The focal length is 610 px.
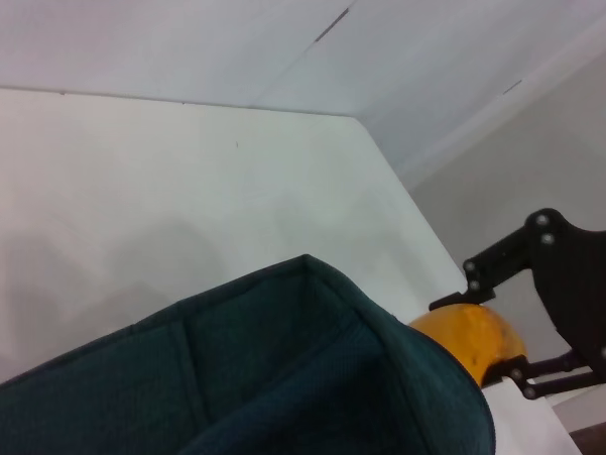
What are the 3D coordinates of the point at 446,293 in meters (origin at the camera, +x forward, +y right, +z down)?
(0.776, 0.180, 0.083)

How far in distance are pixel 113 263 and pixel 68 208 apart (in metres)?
0.046

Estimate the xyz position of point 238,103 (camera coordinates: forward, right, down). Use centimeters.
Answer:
(62.9, -6.6, -12.7)

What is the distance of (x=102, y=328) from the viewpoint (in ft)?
1.220

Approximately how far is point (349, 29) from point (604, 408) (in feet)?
4.602

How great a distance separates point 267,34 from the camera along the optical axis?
540mm

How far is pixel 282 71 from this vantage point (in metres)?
0.617

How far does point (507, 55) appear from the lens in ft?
3.329

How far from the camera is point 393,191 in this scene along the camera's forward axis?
32.59 inches

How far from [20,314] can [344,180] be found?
461 millimetres

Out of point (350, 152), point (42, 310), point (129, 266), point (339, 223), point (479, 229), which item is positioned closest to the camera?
point (42, 310)

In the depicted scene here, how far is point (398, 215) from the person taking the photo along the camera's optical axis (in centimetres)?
80.2

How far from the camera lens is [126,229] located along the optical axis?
0.431 meters

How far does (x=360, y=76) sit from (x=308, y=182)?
6.52 inches

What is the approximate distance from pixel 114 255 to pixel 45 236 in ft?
0.155

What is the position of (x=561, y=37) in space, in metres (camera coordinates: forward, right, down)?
(1.104, 0.456, -0.335)

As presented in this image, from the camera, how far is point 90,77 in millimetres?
456

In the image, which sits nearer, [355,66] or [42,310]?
[42,310]

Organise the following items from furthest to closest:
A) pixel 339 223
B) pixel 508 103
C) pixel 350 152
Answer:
pixel 508 103, pixel 350 152, pixel 339 223

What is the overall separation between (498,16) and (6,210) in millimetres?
684

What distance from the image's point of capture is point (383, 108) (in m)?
0.905
